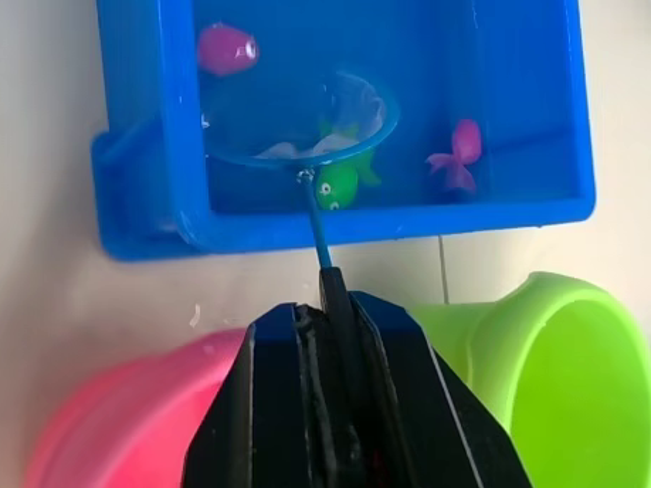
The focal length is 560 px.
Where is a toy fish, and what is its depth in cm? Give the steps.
Pixel: (226, 50)
Edge pixels: (218, 76), (236, 28)
Apparent size = sqrt((236 - 218)^2 + (76 - 28)^2) = 51 px
Real size: about 1.9 cm
Distance = focal length * real size / apparent size = 560 * 1.9 / 51 = 20.9 cm
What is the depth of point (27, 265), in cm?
19.2
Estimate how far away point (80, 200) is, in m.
0.201
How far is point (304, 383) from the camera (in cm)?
6.8
